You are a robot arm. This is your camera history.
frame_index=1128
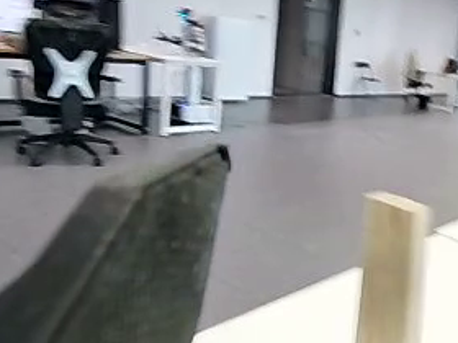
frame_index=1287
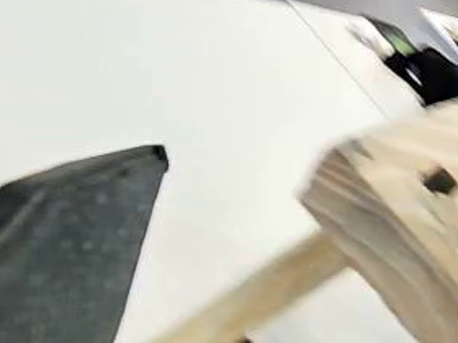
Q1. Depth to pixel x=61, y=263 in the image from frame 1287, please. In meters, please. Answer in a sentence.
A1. Measured from the camera, pixel x=61, y=263 in the image from frame 1287 is 0.074 metres away.

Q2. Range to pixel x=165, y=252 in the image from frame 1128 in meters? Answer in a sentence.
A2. Pixel x=165, y=252 in the image from frame 1128 lies at roughly 0.079 metres from the camera.

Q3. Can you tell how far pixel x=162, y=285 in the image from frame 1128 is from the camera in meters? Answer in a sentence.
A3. The camera is separated from pixel x=162, y=285 in the image from frame 1128 by 0.078 metres.

